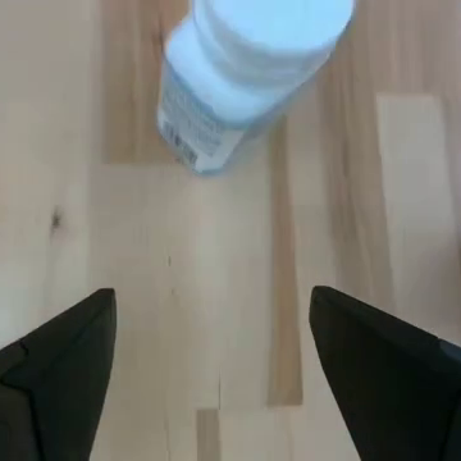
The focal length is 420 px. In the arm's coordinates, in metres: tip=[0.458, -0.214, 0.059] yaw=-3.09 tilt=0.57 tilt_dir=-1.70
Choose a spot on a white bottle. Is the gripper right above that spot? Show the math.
White bottle: pixel (250, 46)
Going straight down, the gripper lands at: (184, 313)
Offset right in the image ≈ 0.006 m
Offset up in the image ≈ 0.062 m
Image right, in the arm's axes = (cos(yaw), sin(yaw)) = (cos(-3.09), sin(-3.09)) = (-0.999, -0.052)
Image up, in the arm's axes = (-sin(yaw), cos(yaw)) = (0.052, -0.999)
Move = offset right × image right + offset up × image up = 0.006 × (-0.999, -0.052) + 0.062 × (0.052, -0.999) = (-0.003, -0.062) m
Target = tip + move = (0.458, -0.214) + (-0.003, -0.062) = (0.455, -0.276) m
Length of the move = √((-0.003)² + (-0.062)²) = 0.062 m
Lined up (within 0.02 m)? 0.062 ≥ 0.02, so no
